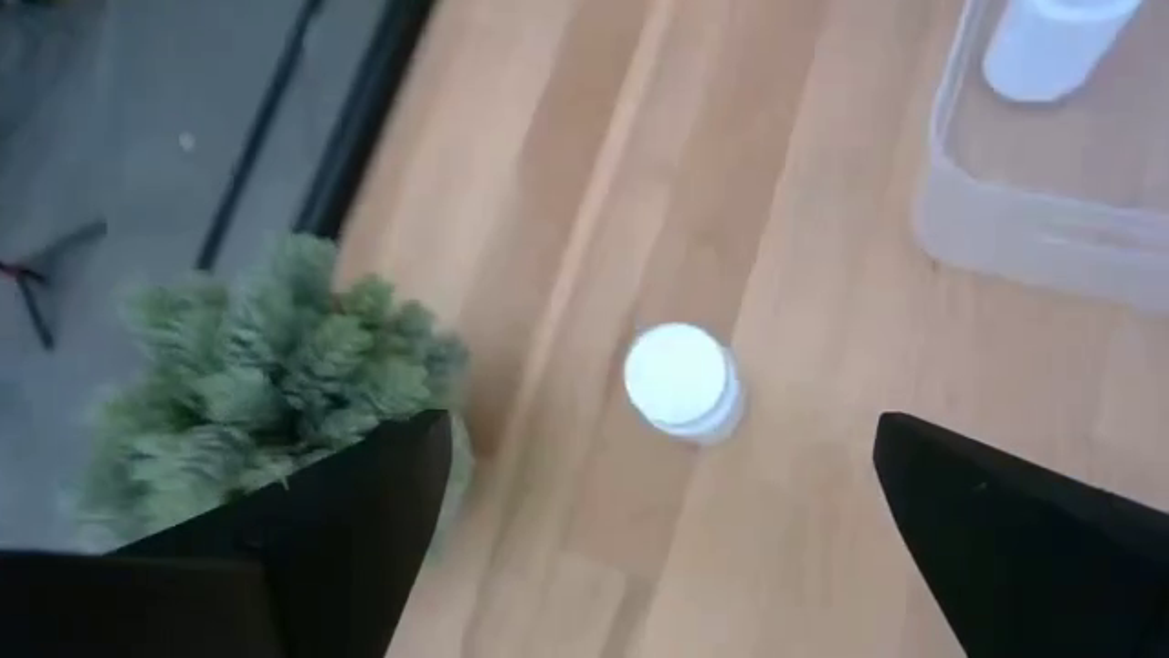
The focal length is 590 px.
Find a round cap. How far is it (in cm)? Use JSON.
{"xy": [676, 362], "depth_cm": 20.3}
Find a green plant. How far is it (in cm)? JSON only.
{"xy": [289, 362], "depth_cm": 19.7}
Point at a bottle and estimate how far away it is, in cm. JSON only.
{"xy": [1053, 39], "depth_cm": 21.4}
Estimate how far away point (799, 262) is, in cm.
27.2
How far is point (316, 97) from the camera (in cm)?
169.5
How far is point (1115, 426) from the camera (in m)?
0.220
